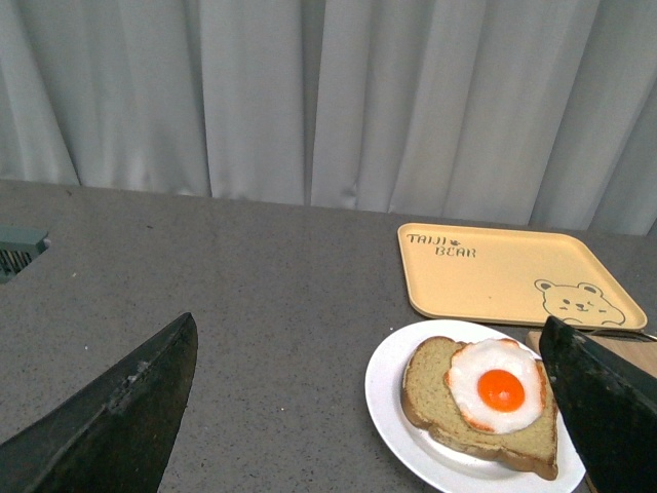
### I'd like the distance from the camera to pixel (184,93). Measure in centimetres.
66.9 cm

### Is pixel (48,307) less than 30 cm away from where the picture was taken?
No

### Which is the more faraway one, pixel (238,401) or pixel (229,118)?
Pixel (229,118)

